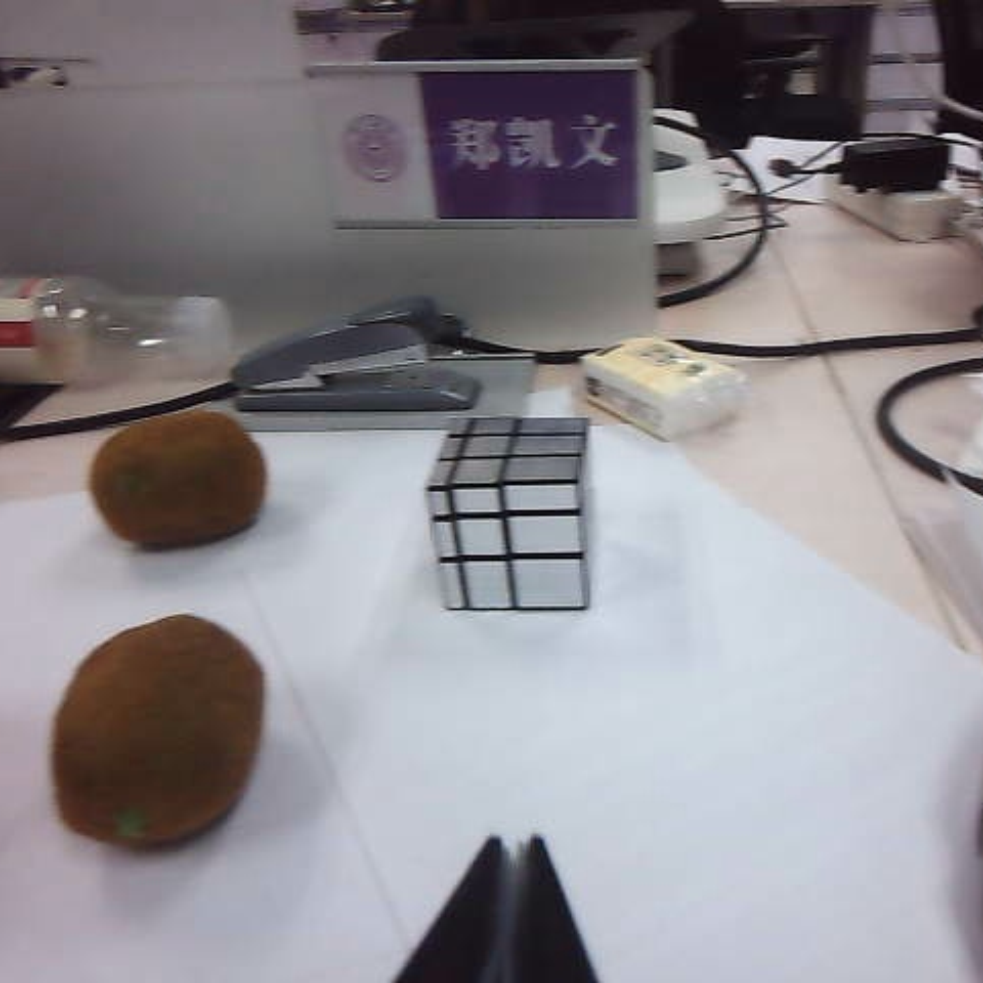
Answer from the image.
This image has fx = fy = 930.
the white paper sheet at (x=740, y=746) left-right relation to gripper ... right
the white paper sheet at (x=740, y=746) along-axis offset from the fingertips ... 15.3 centimetres
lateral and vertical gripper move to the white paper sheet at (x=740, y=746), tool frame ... right 5.1 centimetres, down 14.7 centimetres
